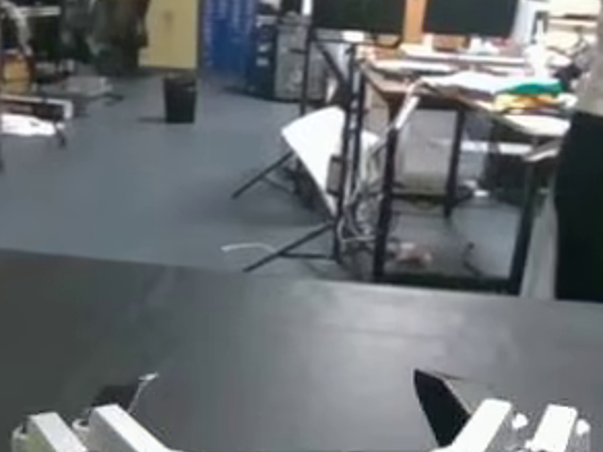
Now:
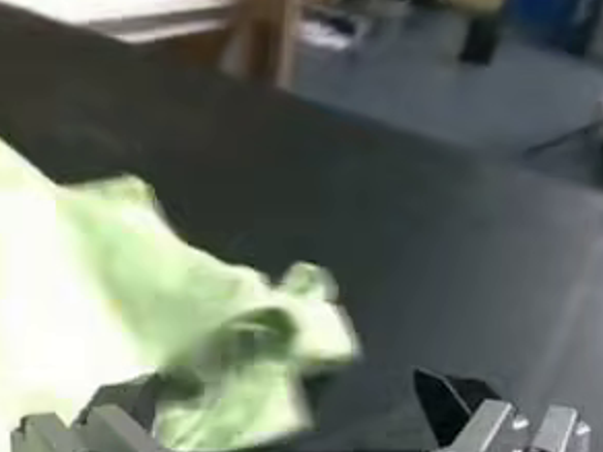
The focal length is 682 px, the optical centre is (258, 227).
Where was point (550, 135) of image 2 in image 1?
[253, 175]
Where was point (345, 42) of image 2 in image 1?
[53, 127]
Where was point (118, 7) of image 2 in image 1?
out of view
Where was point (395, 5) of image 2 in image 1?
[94, 82]
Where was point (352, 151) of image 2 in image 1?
out of view
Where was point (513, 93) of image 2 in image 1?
[217, 144]
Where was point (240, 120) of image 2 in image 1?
out of view
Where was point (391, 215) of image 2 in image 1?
out of view
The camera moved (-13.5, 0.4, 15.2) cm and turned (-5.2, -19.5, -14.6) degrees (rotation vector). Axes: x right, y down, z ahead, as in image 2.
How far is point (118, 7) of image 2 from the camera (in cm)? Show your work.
Match in image 1: out of view, so can't triangulate
Estimated depth ~ 89.5 cm
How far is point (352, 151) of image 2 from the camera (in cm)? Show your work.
Match in image 1: out of view, so can't triangulate
Estimated depth ~ 49.8 cm
